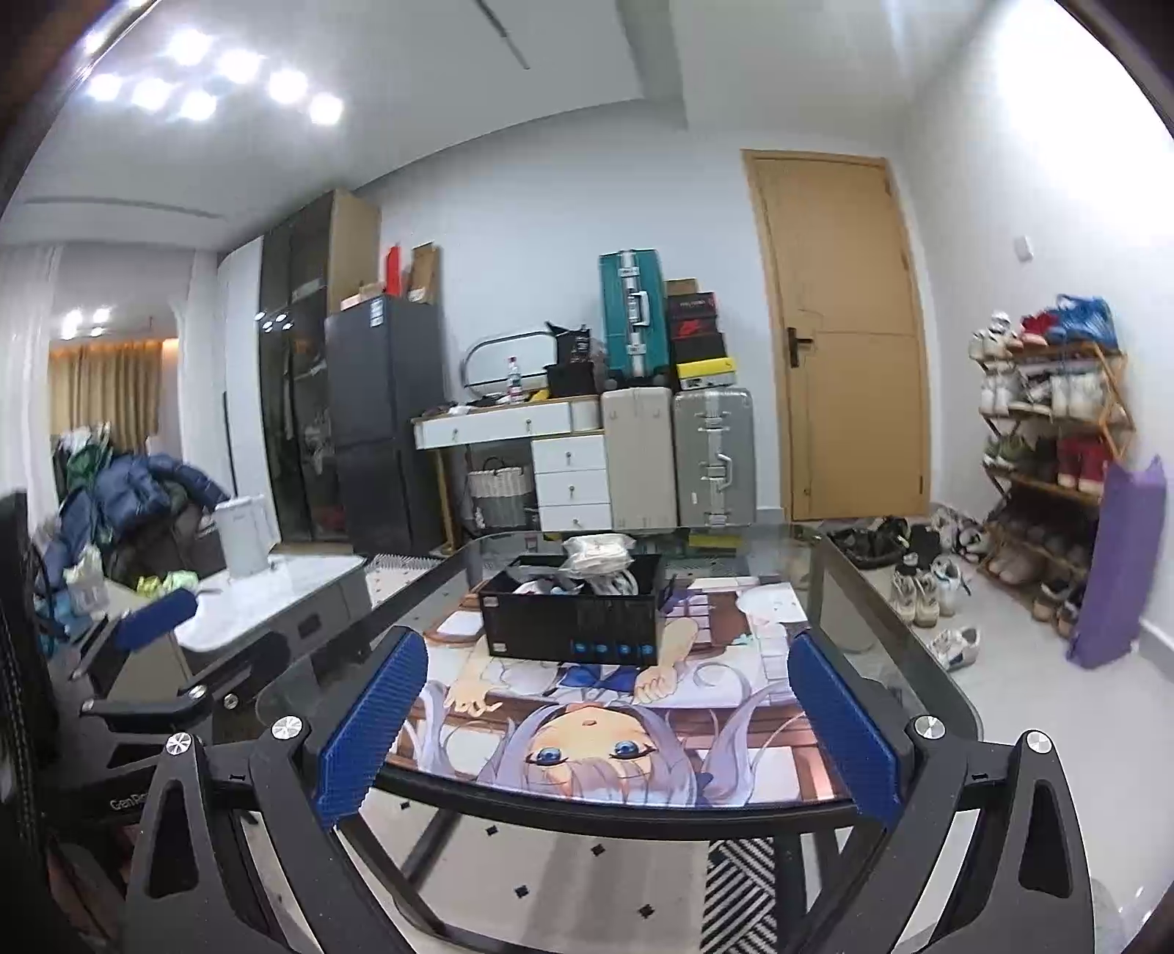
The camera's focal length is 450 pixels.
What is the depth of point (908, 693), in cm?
30.0
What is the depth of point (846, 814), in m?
0.202
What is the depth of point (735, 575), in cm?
61.5
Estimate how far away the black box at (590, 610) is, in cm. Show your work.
Real size ≈ 17.8 cm
Opposite edges: (480, 610), (662, 610)
Size in pixels = 662 - 480 = 182 px
Depth = focal length · real size / size in pixels = 450 · 17.8 / 182 = 44.0 cm
